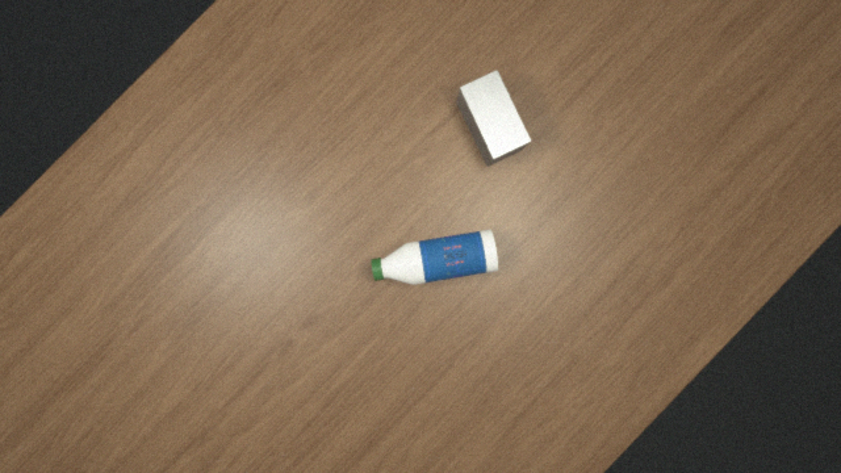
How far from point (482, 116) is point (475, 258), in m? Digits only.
0.181

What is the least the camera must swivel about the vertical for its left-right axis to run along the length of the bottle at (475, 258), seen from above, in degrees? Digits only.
9

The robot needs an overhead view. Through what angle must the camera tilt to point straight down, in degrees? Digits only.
2

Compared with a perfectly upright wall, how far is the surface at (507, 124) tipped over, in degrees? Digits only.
90

